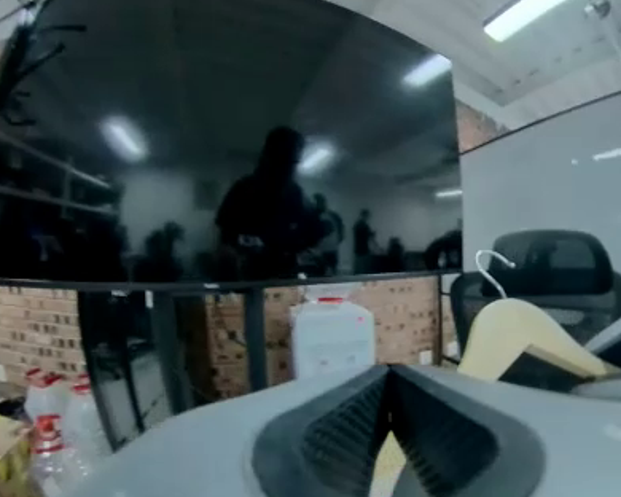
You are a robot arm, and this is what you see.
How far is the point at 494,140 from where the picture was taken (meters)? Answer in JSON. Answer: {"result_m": 0.935}
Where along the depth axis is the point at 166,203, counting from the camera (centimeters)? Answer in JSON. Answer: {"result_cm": 40.3}
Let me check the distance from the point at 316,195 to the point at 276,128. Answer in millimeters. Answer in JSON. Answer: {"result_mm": 151}
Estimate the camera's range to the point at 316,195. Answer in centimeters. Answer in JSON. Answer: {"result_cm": 47.0}
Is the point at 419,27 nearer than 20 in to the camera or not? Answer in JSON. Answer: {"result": false}
